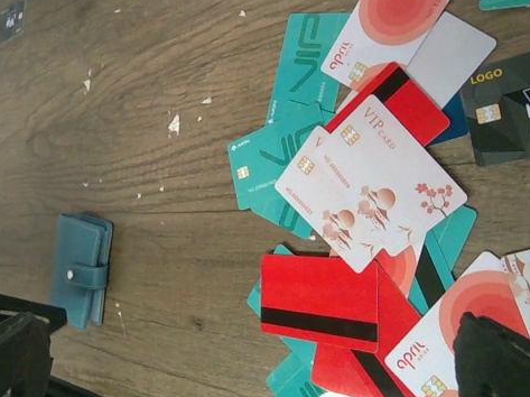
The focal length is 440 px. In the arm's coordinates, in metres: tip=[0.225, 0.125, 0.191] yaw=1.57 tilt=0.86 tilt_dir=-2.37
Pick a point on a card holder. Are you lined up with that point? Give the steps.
Card holder: at (84, 238)
Where the gripper would land if lowered vertically: (463, 282)
Error right in the image ≈ -0.343 m
Error up in the image ≈ 0.025 m
Image right, in the arm's axes = (cos(yaw), sin(yaw)) = (cos(1.57), sin(1.57)) = (0.001, 1.000)
Image up, in the arm's axes = (-sin(yaw), cos(yaw)) = (-1.000, 0.001)
Move = error right × image right + error up × image up = -0.343 × (0.001, 1.000) + 0.025 × (-1.000, 0.001) = (-0.025, -0.343) m
Goal = tip + move = (0.225, 0.125) + (-0.025, -0.343) = (0.200, -0.218) m
Length of the move = √((-0.025)² + (-0.343)²) = 0.344 m
Lined up (within 0.02 m)? 0.344 ≥ 0.02, so no
